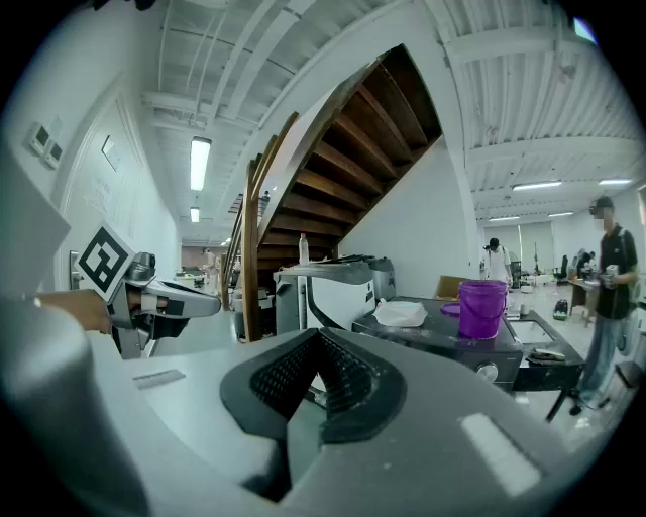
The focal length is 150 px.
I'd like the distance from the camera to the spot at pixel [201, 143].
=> 102.8 centimeters
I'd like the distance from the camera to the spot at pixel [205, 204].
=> 292.1 centimeters
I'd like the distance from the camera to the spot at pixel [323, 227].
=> 199.9 centimeters
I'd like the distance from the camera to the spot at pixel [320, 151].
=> 106.8 centimeters
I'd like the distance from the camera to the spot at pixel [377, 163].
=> 138.7 centimeters
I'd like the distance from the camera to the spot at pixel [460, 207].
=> 126.9 centimeters
